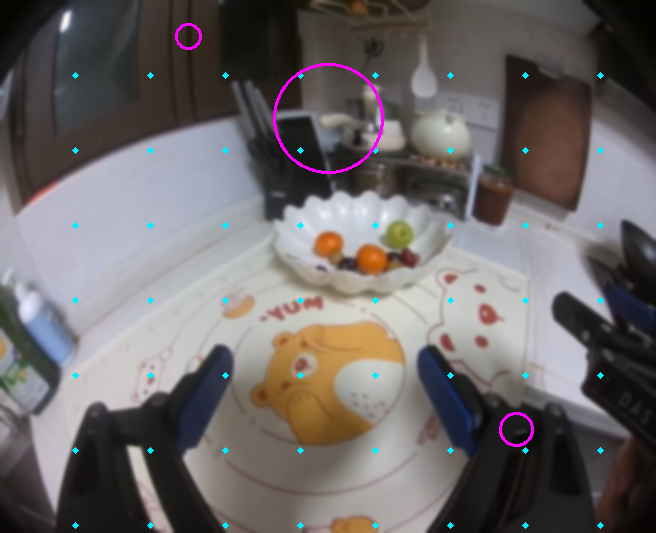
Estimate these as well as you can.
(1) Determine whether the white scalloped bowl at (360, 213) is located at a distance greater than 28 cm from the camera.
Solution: yes
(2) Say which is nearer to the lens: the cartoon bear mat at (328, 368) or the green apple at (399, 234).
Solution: the cartoon bear mat
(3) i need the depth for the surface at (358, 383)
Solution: 24.6 cm
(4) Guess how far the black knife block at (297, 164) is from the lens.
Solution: 47.4 cm
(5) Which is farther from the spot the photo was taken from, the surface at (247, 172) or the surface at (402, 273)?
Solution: the surface at (247, 172)
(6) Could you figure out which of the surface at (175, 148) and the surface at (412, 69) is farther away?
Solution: the surface at (412, 69)
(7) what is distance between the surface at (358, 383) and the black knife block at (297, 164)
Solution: 42.0 cm
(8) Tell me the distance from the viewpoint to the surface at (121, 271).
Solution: 35.1 cm
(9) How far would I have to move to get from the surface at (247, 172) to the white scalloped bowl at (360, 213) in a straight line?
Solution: 27.5 cm
